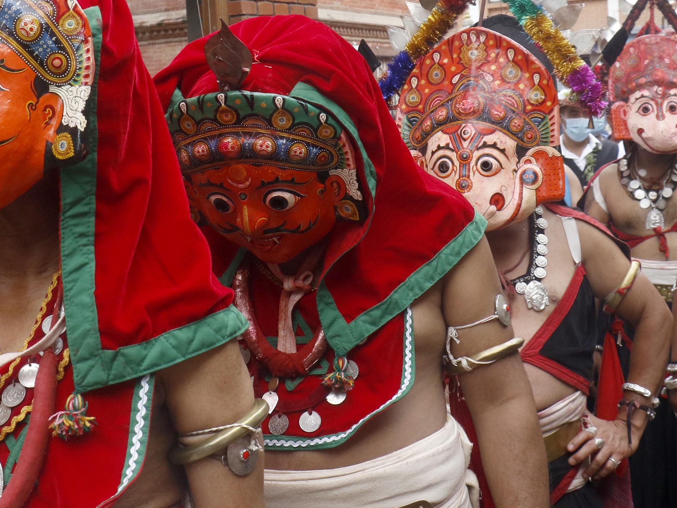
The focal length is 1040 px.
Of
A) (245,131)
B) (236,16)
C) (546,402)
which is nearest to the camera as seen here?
(245,131)

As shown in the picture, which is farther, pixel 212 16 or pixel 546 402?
pixel 212 16

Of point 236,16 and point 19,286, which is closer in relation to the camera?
point 19,286

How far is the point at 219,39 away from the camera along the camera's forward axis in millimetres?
2023

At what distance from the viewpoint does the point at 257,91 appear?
205 cm

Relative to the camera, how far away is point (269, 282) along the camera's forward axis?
92.9 inches

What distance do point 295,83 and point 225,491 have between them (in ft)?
2.73

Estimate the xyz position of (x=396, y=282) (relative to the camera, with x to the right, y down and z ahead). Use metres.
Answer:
(0.13, 0.06, 2.24)

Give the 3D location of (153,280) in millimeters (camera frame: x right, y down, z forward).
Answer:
(-285, 41, 1627)

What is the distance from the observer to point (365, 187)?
2.15m

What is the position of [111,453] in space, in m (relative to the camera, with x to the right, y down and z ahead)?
(-0.34, 0.30, 1.60)

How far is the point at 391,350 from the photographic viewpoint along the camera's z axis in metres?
2.21

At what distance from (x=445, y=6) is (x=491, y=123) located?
423mm

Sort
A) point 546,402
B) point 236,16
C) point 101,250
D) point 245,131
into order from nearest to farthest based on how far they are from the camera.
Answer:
1. point 101,250
2. point 245,131
3. point 546,402
4. point 236,16

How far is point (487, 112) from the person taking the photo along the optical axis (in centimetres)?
323

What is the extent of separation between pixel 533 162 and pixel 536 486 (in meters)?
1.21

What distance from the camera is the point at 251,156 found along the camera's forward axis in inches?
80.8

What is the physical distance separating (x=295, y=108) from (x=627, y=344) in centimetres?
326

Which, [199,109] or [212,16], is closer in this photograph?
[199,109]

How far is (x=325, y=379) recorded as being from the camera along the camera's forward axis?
7.24ft

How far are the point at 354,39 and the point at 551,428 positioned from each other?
1230cm

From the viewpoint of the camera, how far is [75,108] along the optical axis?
5.02ft

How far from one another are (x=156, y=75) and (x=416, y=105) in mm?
1273
